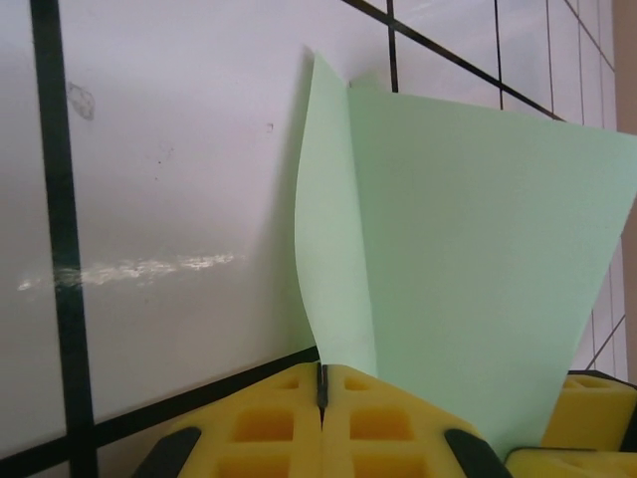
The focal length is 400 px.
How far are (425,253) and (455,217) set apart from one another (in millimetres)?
12

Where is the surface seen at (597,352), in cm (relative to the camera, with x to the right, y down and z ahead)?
(26.4, 10.4, 36.5)

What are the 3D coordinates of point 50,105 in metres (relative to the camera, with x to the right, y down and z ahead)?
(-0.042, -0.022, 0.062)

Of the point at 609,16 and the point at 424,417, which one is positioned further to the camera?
the point at 609,16

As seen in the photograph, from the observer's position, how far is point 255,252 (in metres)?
0.090

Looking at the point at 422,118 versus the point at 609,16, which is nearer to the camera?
the point at 422,118

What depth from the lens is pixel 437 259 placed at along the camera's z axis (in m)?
0.104

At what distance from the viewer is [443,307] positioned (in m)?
0.103

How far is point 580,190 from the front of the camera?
0.094 m

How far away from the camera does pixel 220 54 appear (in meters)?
0.085

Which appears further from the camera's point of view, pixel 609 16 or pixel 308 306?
pixel 609 16

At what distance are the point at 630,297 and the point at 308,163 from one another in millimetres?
607

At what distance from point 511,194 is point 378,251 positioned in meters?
0.036

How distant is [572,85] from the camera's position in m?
0.323

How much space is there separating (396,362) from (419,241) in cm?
3.5

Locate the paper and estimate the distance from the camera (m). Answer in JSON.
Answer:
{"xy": [468, 250], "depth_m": 0.101}

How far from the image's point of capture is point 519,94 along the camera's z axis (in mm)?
223

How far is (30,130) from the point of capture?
0.060m
